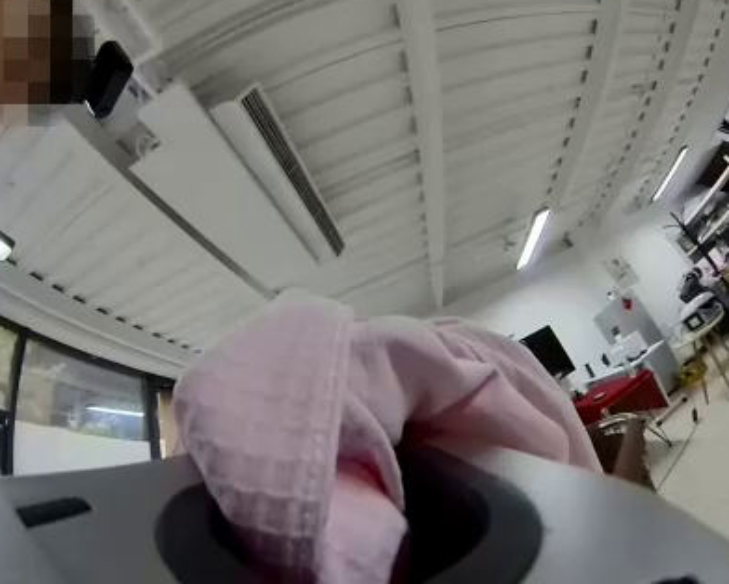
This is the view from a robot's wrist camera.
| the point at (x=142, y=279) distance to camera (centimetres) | 212 |
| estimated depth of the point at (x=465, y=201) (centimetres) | 274 |
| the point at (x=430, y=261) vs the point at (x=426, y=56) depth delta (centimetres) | 216 |
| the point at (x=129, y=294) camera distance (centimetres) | 220 |
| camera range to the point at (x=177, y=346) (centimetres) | 316 |
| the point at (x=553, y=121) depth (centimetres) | 213 |
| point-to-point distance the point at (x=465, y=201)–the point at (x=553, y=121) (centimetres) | 118 |
